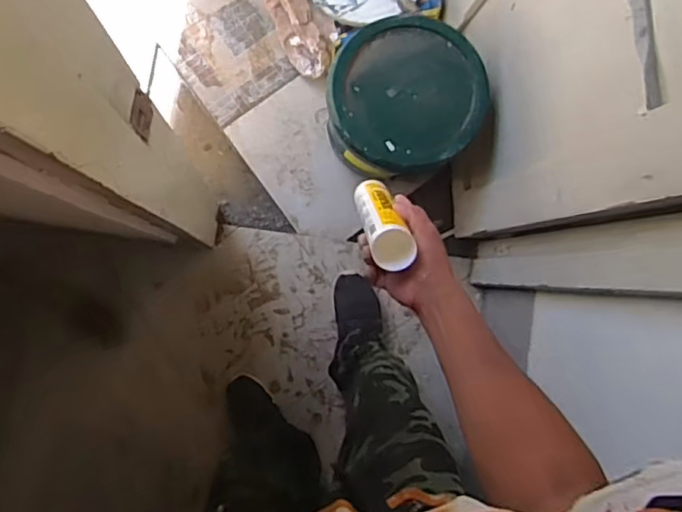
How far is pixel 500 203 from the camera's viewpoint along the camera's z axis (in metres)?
1.355

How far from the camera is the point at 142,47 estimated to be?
1624 mm

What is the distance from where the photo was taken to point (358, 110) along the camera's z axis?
50.52 inches

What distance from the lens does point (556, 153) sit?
3.449 ft

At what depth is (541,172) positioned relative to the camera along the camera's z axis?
3.649ft

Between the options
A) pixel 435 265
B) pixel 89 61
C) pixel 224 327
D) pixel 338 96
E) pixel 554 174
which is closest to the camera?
pixel 89 61

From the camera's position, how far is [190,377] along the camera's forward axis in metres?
1.574

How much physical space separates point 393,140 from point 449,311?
2.210ft

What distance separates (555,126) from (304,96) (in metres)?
0.787

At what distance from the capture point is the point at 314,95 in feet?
5.398

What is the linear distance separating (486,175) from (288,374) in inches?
27.72

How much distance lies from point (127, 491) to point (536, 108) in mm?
1295

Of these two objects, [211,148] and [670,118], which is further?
[211,148]

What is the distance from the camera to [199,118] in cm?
162.2

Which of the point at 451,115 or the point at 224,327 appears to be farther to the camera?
the point at 224,327

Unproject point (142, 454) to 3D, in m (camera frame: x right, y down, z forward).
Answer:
(-0.510, 0.502, 1.544)

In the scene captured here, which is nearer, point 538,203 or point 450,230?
point 538,203

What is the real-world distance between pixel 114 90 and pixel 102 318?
1.171 m

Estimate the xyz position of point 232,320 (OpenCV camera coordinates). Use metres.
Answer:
(-0.287, 0.164, 1.574)

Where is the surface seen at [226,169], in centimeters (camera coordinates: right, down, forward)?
(-32.7, -24.7, 166.8)

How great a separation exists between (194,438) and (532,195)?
1021 millimetres

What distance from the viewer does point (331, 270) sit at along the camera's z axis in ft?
5.330

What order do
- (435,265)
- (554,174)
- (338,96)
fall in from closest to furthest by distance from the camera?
(435,265), (554,174), (338,96)
